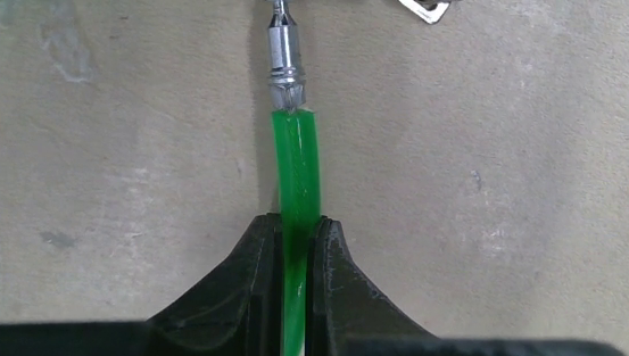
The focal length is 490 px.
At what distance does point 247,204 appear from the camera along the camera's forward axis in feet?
0.525

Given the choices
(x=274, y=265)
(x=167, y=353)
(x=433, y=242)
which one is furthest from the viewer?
(x=433, y=242)

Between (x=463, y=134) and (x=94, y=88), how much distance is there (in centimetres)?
11.7

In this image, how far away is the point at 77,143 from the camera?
15.4 centimetres

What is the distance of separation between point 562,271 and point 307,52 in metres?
0.115

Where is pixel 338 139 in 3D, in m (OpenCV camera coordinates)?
(0.008, -0.012, 0.156)

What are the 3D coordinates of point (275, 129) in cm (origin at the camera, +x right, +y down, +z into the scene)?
(-1.1, -1.4, 13.9)

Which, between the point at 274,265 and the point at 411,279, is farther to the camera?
the point at 411,279

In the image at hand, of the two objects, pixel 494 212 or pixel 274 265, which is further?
pixel 494 212

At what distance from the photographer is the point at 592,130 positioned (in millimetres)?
157

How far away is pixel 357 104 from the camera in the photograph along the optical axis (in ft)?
0.503

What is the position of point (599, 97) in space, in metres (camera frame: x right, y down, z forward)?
(0.093, -0.026, 0.155)

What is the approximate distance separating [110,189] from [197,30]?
58 millimetres

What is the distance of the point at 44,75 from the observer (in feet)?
0.489

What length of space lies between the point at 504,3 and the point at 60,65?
0.138 meters

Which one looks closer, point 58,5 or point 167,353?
point 167,353

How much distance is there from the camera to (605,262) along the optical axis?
0.169m

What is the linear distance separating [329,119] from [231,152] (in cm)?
3.3

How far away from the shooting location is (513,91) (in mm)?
154

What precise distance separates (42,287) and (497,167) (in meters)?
0.155

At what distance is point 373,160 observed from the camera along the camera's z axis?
15.8 centimetres

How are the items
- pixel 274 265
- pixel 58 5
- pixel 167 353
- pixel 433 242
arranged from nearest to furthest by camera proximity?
pixel 167 353
pixel 274 265
pixel 58 5
pixel 433 242

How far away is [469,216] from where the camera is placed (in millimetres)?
163
